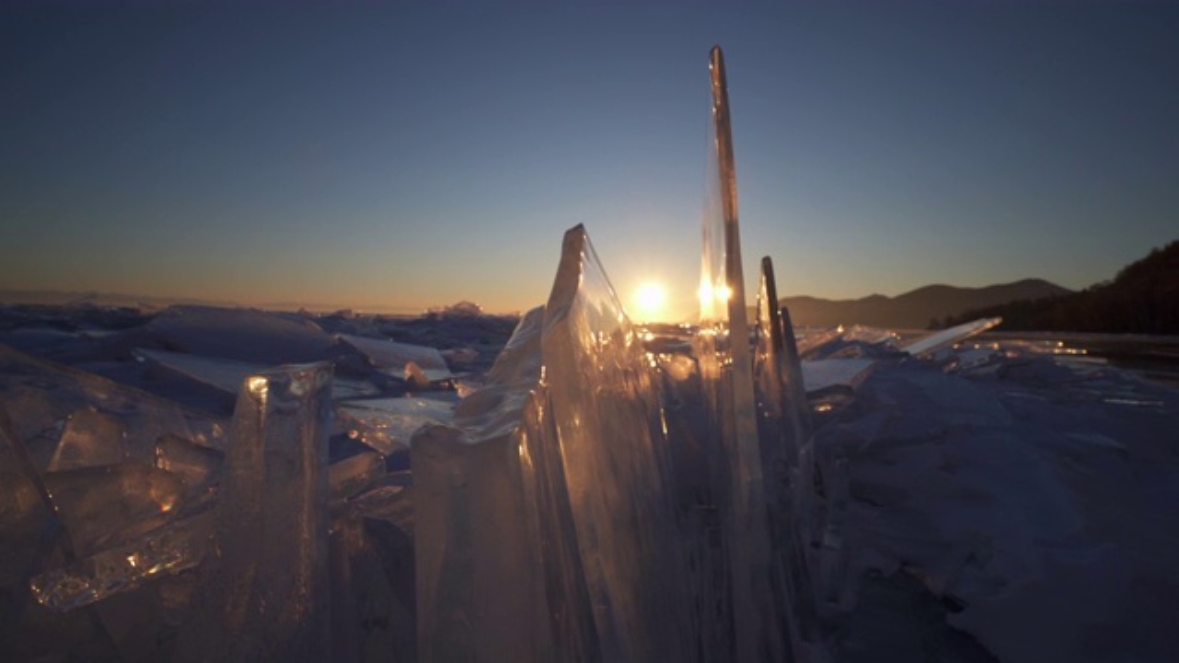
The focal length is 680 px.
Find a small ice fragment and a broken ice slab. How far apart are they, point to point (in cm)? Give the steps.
Small ice fragment: pixel (126, 564), depth ≈ 86.2 cm
Broken ice slab: pixel (234, 372), depth ≈ 233.4 cm
Offset across the image ≈ 64.6 cm
Depth offset = 233.4 − 86.2 = 147.2 cm
Straight-line distance = √(offset across the image² + depth offset²) = √(64.6² + 147.2²) = 160.8 cm
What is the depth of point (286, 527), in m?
0.841
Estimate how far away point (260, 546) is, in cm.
82.7
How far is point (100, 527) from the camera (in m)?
0.976
